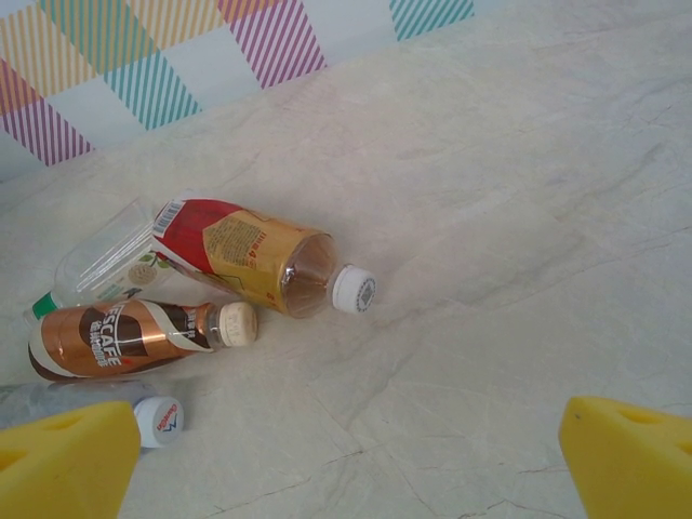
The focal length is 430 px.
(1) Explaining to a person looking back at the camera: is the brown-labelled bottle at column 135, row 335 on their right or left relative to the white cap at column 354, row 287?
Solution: right
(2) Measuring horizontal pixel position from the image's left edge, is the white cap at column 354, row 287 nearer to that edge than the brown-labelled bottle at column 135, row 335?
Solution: no
